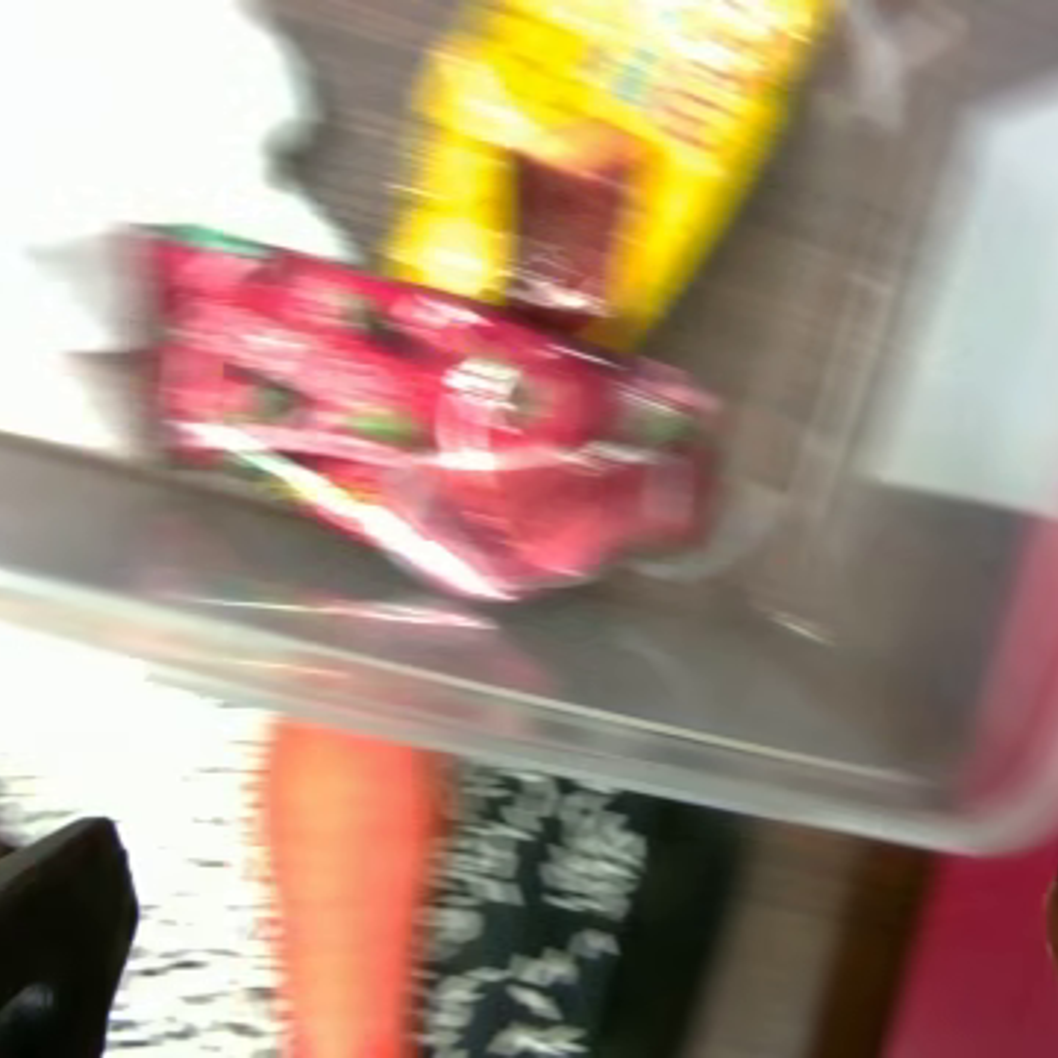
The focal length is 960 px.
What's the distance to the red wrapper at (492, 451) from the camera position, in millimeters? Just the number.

179

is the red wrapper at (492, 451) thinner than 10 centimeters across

yes

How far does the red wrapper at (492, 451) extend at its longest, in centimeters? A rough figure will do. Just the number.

11

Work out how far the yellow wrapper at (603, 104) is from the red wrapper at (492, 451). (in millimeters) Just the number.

67

